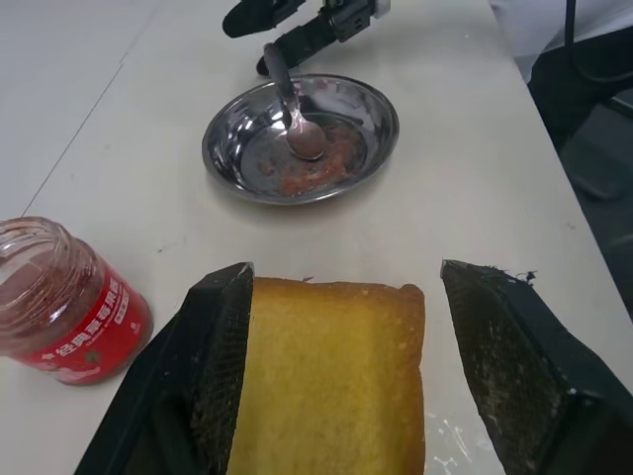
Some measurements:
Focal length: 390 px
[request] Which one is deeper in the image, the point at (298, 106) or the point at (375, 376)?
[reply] The point at (298, 106), I'd say.
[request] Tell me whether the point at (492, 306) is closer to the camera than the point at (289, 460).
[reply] Yes.
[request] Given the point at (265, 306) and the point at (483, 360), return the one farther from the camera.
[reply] Farther: the point at (265, 306)
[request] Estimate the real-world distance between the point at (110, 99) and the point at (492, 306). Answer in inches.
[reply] Roughly 16.2 inches in a straight line.
